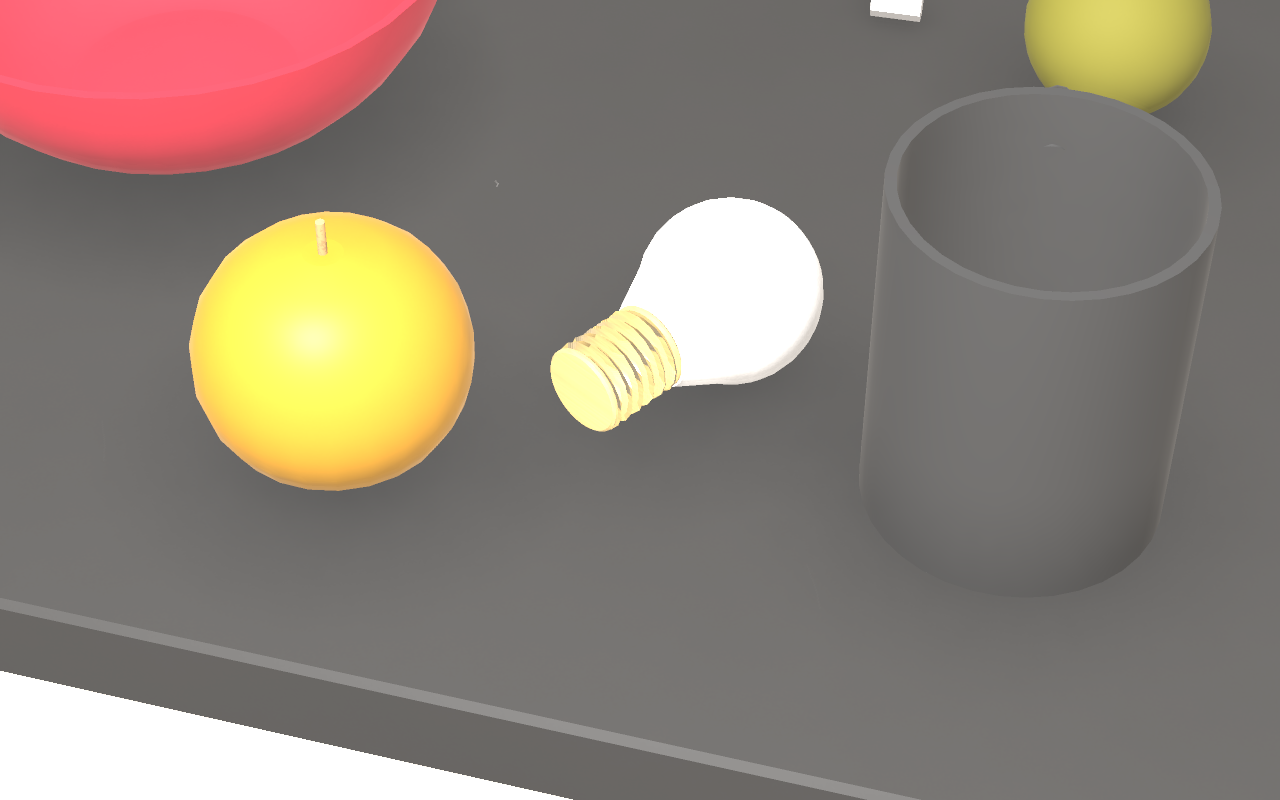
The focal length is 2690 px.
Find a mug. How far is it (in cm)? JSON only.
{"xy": [1022, 381], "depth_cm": 64.4}
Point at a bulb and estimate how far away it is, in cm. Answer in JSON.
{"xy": [697, 312], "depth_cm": 71.6}
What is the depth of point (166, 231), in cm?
79.9
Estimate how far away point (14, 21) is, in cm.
85.2
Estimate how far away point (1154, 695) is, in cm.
67.2
